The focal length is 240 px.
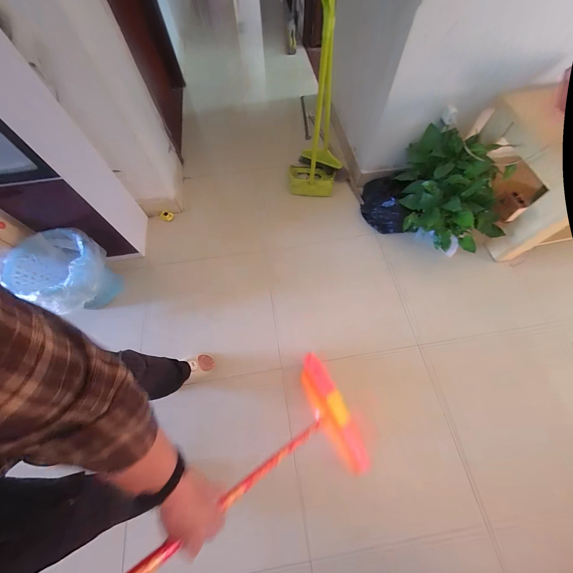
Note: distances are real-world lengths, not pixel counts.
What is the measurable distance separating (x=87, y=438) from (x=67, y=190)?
1033mm

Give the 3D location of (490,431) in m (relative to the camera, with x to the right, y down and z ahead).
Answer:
(0.808, 0.573, 0.967)

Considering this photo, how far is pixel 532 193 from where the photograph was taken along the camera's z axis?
1.179m

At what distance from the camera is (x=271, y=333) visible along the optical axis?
47.03 inches

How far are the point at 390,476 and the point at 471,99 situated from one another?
1.701 m

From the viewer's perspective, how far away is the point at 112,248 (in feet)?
3.744

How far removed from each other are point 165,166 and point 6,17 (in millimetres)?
724

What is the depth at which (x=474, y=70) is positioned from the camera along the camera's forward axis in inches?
41.15

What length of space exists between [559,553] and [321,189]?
5.329 feet

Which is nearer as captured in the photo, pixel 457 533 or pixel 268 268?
pixel 457 533

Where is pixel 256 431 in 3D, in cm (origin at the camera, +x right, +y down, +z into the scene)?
(-11.6, 55.5, 93.7)

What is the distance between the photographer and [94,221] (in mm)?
1022

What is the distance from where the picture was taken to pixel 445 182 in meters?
1.041

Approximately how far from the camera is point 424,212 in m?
1.094

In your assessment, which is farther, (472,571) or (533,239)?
(533,239)

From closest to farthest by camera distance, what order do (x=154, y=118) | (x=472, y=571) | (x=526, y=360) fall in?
(x=472, y=571) → (x=526, y=360) → (x=154, y=118)

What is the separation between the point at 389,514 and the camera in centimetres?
86.0

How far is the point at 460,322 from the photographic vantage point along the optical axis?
1.082m

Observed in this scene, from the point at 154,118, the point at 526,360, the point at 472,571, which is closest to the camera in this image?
the point at 472,571

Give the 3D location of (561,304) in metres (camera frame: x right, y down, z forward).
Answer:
(1.255, 0.079, 1.114)

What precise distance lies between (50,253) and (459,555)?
1853 millimetres

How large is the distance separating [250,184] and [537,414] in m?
1.718
